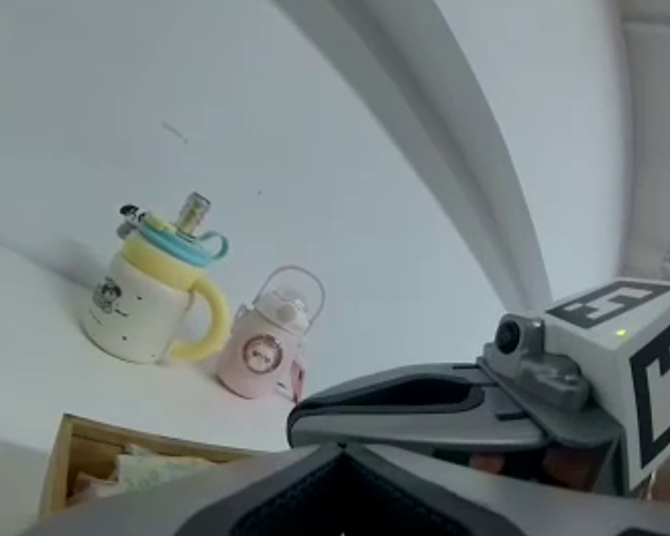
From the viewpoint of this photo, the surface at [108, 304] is 0.302 m away.
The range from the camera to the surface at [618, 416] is 0.085 m.
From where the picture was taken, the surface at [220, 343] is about 0.355 m away.
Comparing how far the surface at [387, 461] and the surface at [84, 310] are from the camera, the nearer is the surface at [387, 461].
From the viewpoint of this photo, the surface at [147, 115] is 0.408 m away.
